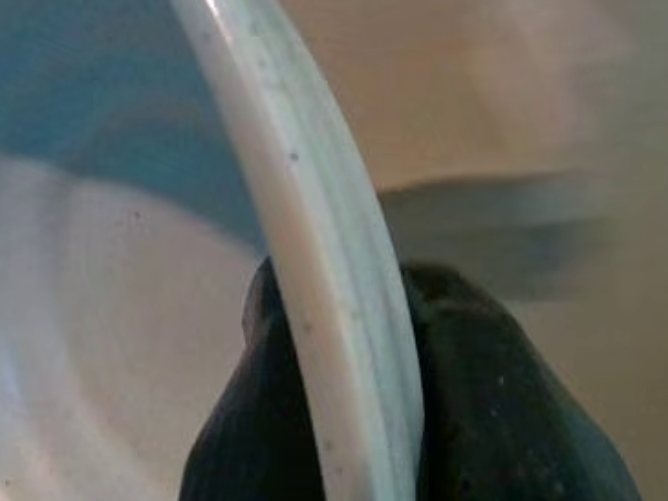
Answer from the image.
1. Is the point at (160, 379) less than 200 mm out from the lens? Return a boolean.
True
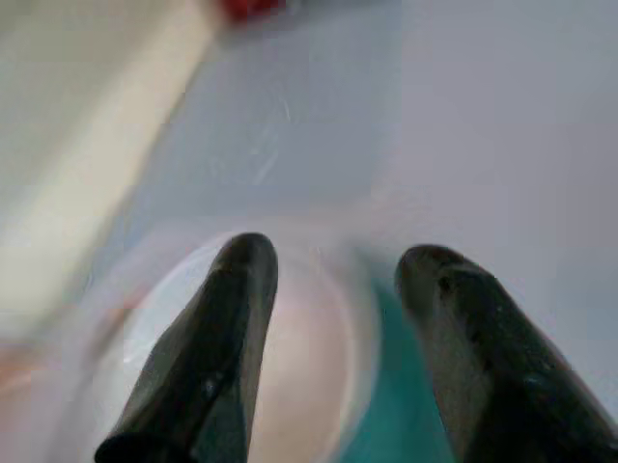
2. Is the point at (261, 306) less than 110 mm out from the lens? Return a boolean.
True
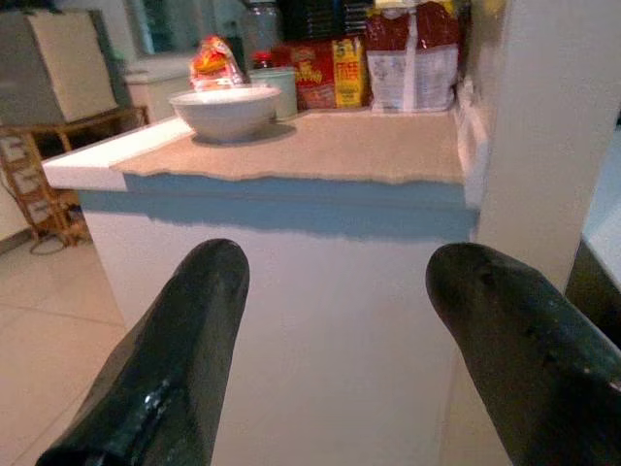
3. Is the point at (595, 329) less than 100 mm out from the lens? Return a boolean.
True
